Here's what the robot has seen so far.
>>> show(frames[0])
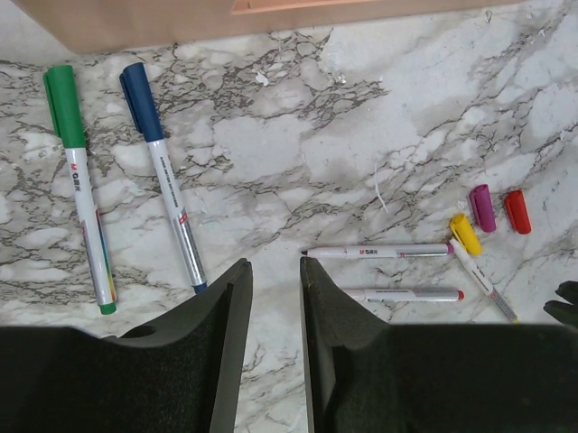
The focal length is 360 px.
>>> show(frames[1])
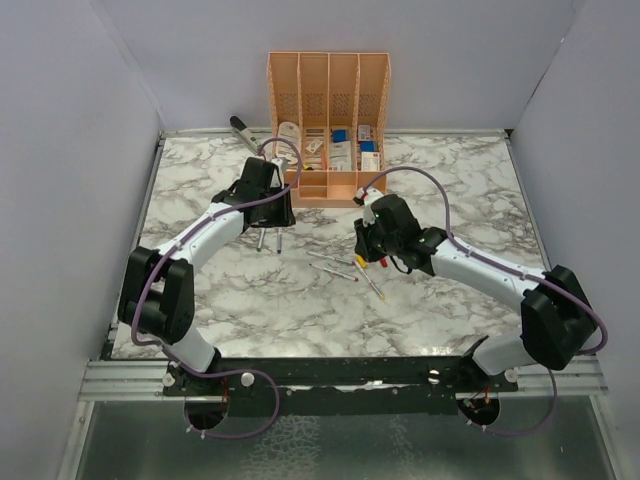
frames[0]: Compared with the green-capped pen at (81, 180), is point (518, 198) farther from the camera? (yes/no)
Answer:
yes
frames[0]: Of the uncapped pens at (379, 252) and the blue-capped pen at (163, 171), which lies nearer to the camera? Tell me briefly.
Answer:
The blue-capped pen is closest.
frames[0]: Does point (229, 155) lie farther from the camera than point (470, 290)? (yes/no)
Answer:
no
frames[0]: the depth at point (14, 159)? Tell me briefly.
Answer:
It's roughly 189 millimeters from the lens.
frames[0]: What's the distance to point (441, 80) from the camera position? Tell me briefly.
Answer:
Looks like 263 millimeters.
